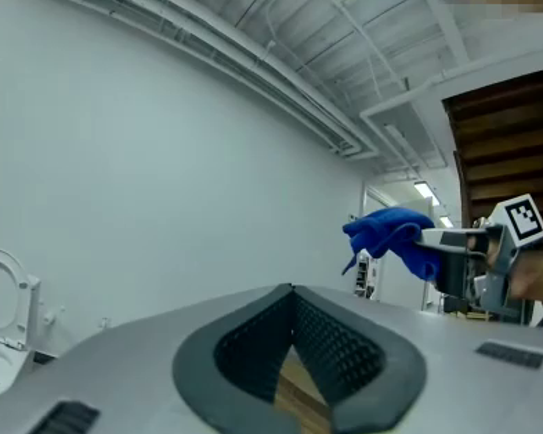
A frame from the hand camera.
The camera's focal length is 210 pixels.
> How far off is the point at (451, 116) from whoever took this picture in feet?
4.8
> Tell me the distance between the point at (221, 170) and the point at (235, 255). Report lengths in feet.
2.3
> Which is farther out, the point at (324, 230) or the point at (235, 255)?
point at (324, 230)
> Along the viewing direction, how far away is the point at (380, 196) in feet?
10.4
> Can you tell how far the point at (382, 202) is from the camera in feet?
10.9
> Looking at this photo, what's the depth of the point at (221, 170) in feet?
5.4
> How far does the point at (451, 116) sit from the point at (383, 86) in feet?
2.5
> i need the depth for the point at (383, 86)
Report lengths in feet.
5.4
